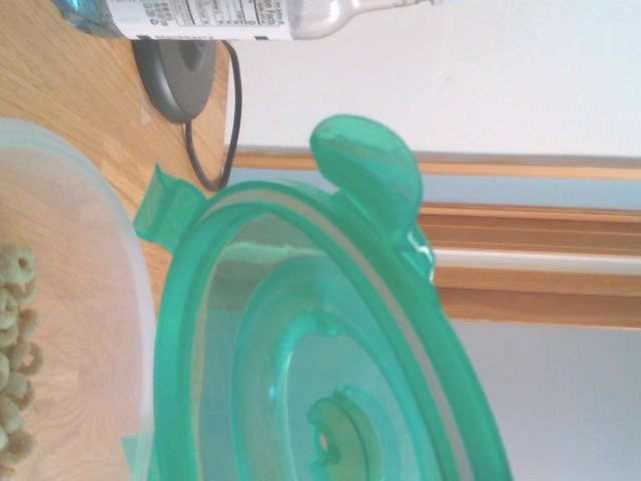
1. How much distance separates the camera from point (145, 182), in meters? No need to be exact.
0.46 m
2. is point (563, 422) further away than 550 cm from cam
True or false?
False
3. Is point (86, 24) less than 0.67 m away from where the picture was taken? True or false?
True
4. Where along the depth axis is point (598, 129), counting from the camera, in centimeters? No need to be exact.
98 cm
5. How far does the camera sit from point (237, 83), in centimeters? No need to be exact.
70 cm
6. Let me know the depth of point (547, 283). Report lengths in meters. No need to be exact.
2.44 m
